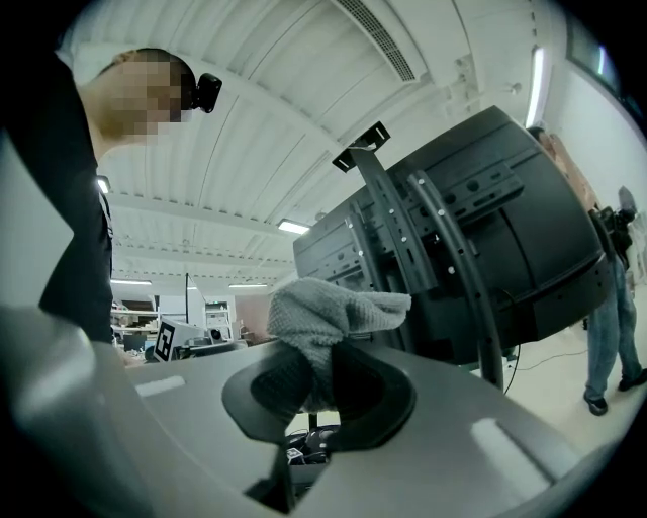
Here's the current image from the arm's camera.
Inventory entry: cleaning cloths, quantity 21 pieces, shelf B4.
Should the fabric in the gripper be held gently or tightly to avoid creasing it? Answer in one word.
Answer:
Gently
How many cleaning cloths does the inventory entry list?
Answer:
21 pieces
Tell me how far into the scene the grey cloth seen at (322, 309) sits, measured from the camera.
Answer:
89 millimeters
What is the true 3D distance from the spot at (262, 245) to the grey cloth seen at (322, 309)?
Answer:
3417 millimeters
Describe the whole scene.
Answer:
A wide-angle view shows a large, bright room with a ribbed white ceiling and strip lights. A dark gripper in front holds a piece of fabric, and the back of a big black screen on a stand is behind it. A person in a dark top with a device on their head stands at the left, and someone in jeans is at the right.
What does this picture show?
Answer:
It shows a gripper holding a grey cloth in a workshop-like room, with the back of a large black screen and two people nearby.
